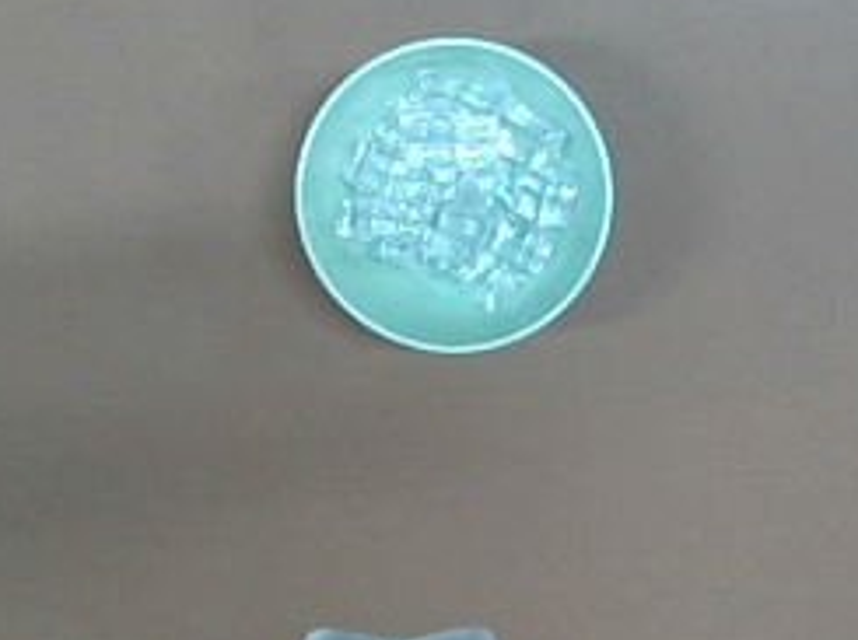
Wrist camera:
Looking at the bowl at 400,302, how wide is it? Give it in cm.
13.5

Estimate how far from the lens the bowl at 400,302 is. Give it in cm.
59.9

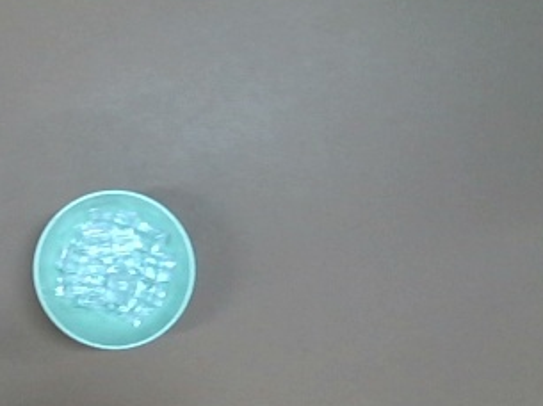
Estimate how far from the lens the bowl at 116,262 is. Give it in cm.
59.8

